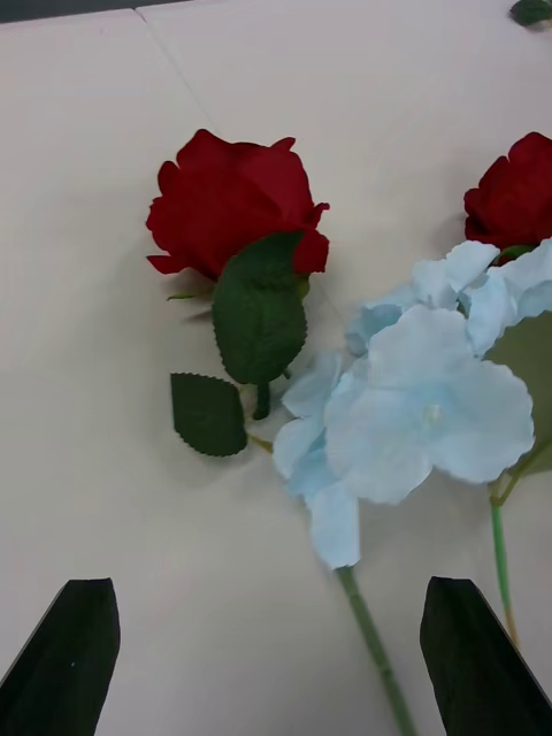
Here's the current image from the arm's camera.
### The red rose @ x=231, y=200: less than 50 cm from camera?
Yes.

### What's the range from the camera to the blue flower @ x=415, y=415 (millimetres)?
That's 136 mm.

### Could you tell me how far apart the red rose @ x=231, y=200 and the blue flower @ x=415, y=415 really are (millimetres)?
About 120 mm.

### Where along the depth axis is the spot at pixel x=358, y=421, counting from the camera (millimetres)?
Approximately 143 mm.

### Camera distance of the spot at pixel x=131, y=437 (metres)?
Close to 0.207 m.

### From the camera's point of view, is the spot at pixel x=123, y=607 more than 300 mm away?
No.

